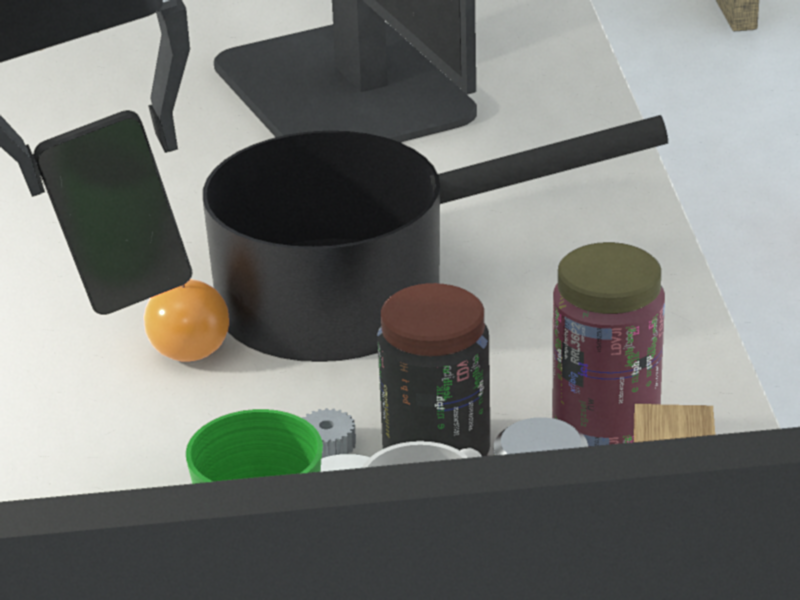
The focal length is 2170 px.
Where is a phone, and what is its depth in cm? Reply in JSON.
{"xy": [114, 211], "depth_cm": 134.0}
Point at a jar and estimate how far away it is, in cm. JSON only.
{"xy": [606, 339], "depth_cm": 133.1}
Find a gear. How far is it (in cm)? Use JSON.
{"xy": [334, 431], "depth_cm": 143.6}
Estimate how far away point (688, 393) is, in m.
1.488
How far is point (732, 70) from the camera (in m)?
3.653
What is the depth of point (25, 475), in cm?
143.3
